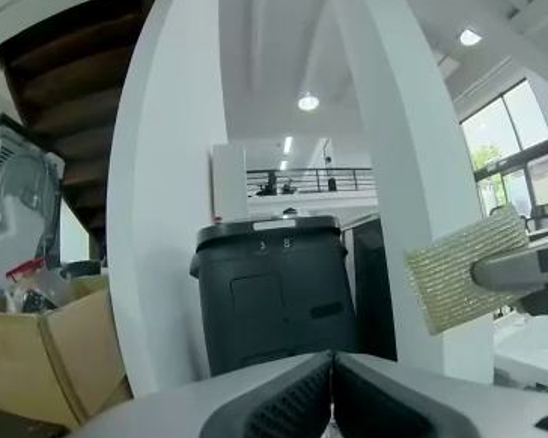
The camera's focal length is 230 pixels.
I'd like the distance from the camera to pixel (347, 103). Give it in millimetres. ~5169 millimetres
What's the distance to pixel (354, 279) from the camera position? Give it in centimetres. ~112.0 centimetres
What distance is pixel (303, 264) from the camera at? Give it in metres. ~0.769 metres
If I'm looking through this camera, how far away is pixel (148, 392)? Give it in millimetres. ~574 millimetres
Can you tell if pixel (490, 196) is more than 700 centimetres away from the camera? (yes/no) no
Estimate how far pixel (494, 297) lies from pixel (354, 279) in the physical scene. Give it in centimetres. ~105.2 centimetres
